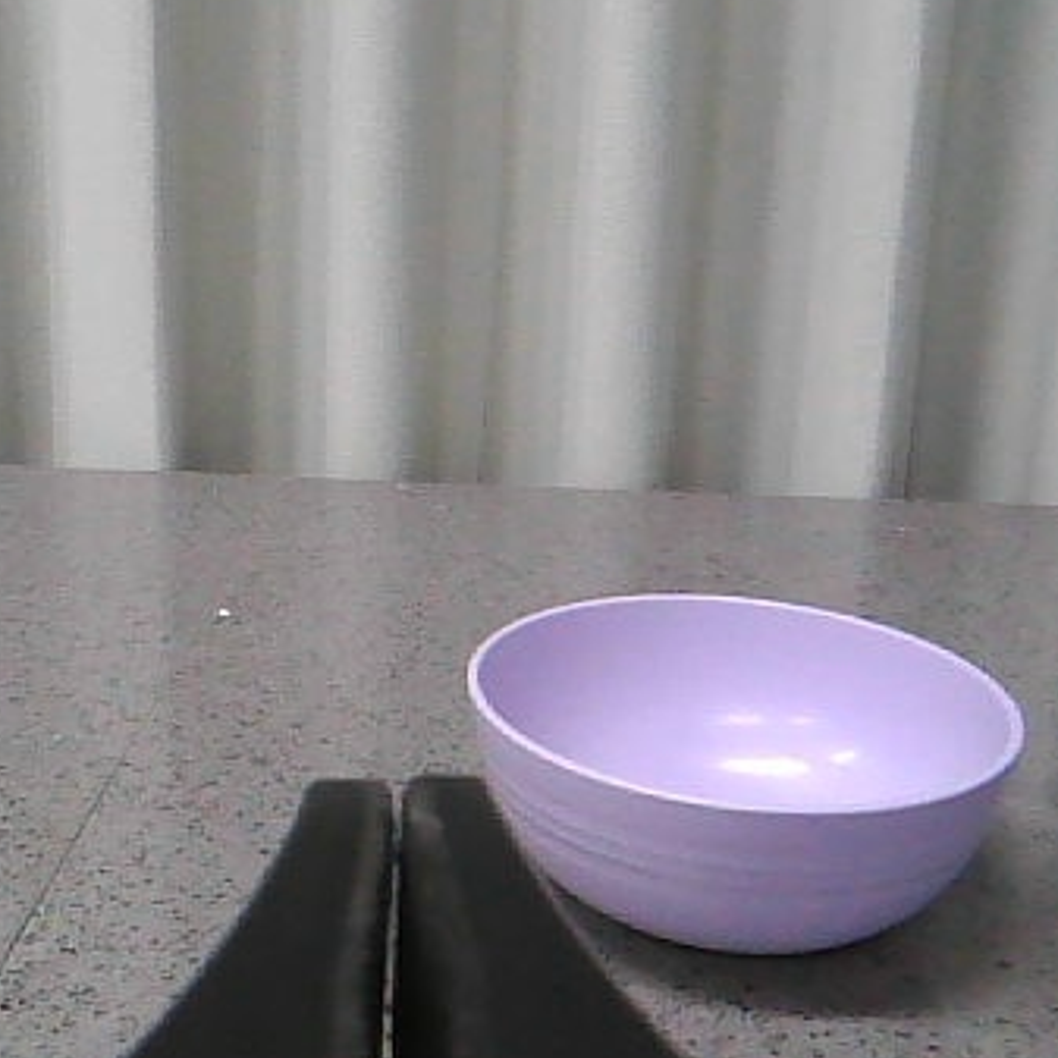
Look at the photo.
Set the gripper width for the bowl: how wide is it? Tell me briefly.
Answer:
Looks like 11.5 cm.
